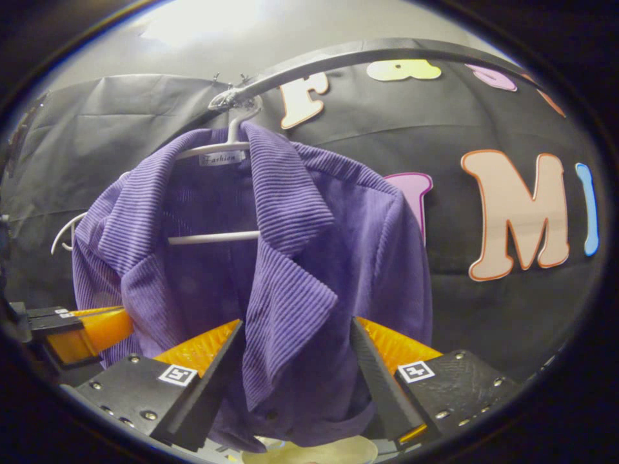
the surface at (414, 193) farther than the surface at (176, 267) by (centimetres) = 25.8
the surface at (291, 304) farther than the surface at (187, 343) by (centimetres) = 4.0
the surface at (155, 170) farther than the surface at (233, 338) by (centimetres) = 2.5
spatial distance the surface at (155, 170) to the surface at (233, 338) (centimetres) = 16.2
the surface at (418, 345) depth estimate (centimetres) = 8.7
